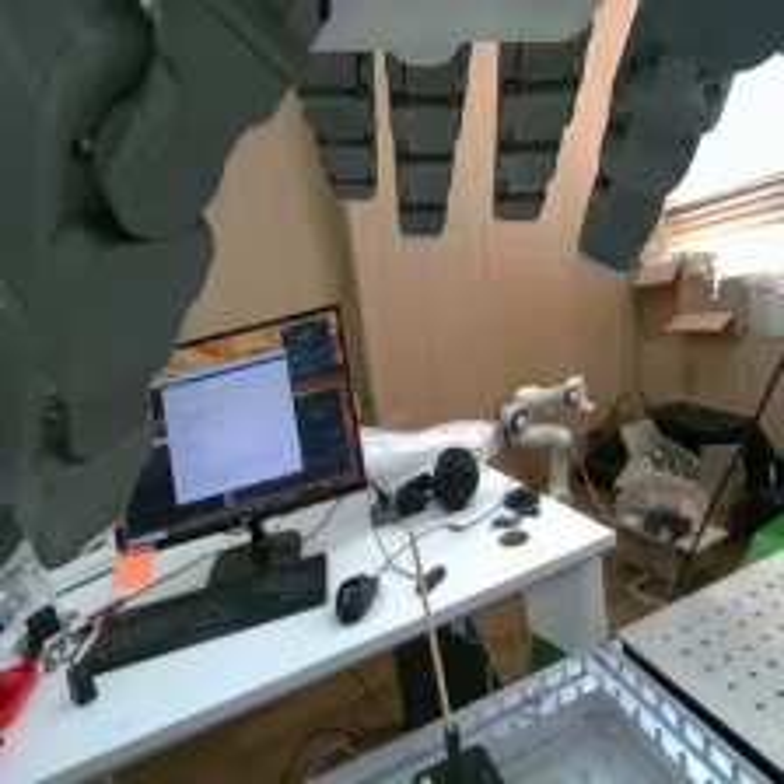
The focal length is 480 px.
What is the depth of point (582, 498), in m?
3.013
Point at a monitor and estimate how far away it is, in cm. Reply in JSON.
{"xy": [257, 421], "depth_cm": 104.9}
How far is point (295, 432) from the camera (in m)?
1.057
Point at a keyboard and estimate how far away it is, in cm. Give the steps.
Pixel: (215, 610)
Edges: (92, 648), (323, 577)
Size in pixels = √((323 − 92)² + (648 − 577)²) = 242 px
Physical size ≈ 42.0 cm
Distance = focal length × physical size / size in pixels = 480 × 42.0 / 242 = 83.3 cm
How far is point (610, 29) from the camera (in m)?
2.959
